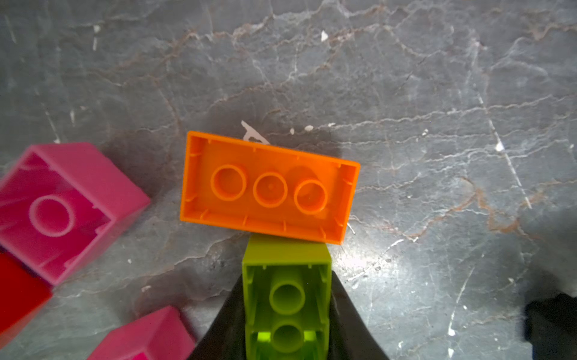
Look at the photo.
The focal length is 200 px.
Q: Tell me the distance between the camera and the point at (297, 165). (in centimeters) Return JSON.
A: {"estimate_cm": 7.8}
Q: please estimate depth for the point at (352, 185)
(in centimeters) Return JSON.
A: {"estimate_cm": 7.6}
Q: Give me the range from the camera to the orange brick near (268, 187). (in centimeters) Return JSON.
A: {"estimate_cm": 7.9}
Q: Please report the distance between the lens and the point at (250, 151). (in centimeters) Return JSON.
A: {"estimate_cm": 7.6}
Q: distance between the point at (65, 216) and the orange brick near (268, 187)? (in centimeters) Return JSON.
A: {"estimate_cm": 7.2}
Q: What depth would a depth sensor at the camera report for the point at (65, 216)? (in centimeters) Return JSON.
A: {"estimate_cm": 7.1}
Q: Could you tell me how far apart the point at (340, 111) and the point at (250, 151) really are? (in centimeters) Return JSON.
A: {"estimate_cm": 4.1}
